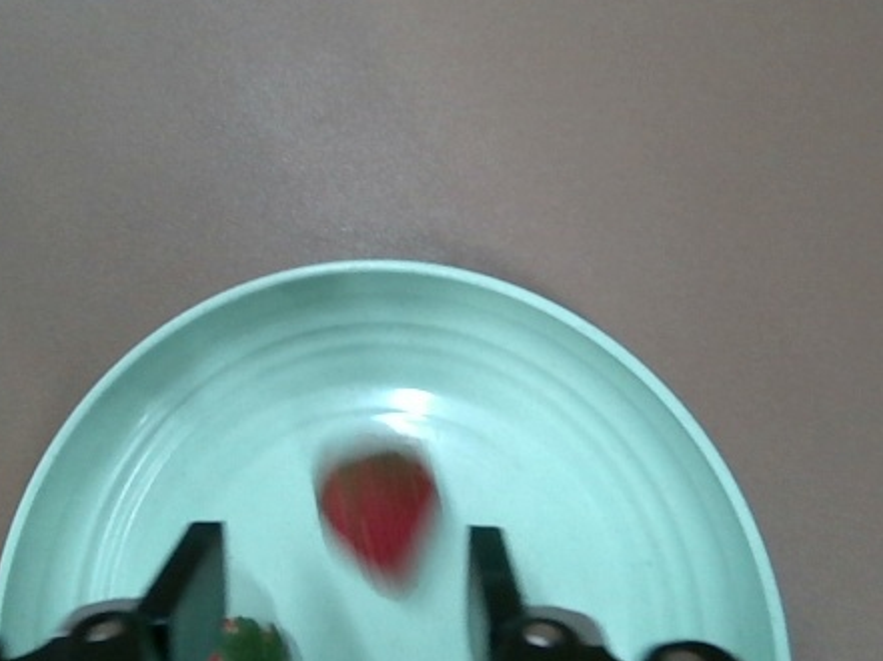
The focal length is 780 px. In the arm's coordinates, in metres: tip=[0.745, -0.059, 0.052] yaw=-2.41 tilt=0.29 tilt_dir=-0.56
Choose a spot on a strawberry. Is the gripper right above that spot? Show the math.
Strawberry: pixel (379, 501)
Where the gripper would land: (369, 564)
Error right in the picture: about 0.003 m
Error up in the picture: about 0.016 m
Picture right, in the arm's axes = (cos(yaw), sin(yaw)) = (cos(-2.41), sin(-2.41)) = (-0.744, -0.668)
Picture up, in the arm's axes = (-sin(yaw), cos(yaw)) = (0.668, -0.744)
Move = error right * picture right + error up * picture up = 0.003 * (-0.744, -0.668) + 0.016 * (0.668, -0.744) = (0.008, -0.014) m
Target = tip + move = (0.745, -0.059) + (0.008, -0.014) = (0.753, -0.073) m
Length of the move = sqrt(0.008^2 + (-0.014)^2) = 0.016 m
Lined up (within 0.02 m)? 0.016 < 0.02, so yes
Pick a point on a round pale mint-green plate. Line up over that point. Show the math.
Round pale mint-green plate: pixel (557, 443)
Where the gripper would land: (369, 564)
Error right in the picture: about 0.051 m
Error up in the picture: about 0.030 m
Picture right, in the arm's axes = (cos(yaw), sin(yaw)) = (cos(-2.41), sin(-2.41)) = (-0.744, -0.668)
Picture up, in the arm's axes = (-sin(yaw), cos(yaw)) = (0.668, -0.744)
Move = error right * picture right + error up * picture up = 0.051 * (-0.744, -0.668) + 0.030 * (0.668, -0.744) = (-0.018, -0.056) m
Target = tip + move = (0.745, -0.059) + (-0.018, -0.056) = (0.727, -0.115) m
Length of the move = sqrt((-0.018)^2 + (-0.056)^2) = 0.059 m
Lined up before moving (within 0.02 m)? 0.059 >= 0.02, so no
